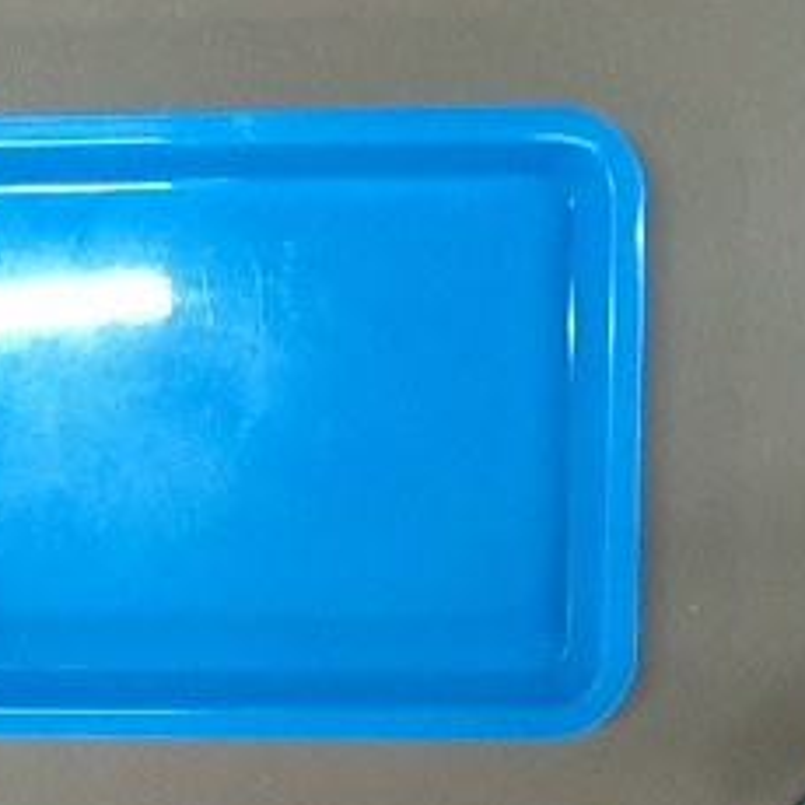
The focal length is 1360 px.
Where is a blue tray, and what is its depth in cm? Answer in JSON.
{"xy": [250, 407], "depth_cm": 59.8}
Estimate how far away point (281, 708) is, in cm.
59.1
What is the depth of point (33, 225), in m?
0.592
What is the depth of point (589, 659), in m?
0.583
